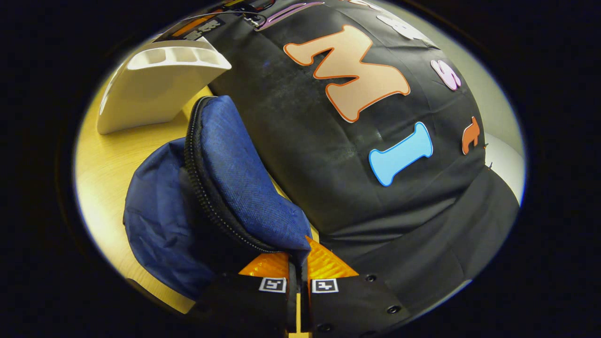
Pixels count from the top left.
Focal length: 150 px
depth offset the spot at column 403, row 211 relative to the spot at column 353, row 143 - 9.9 centimetres.
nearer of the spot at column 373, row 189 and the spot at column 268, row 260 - The spot at column 268, row 260.
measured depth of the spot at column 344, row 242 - 66.5 centimetres.
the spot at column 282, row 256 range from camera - 9.5 centimetres.
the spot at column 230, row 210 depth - 8.1 centimetres.
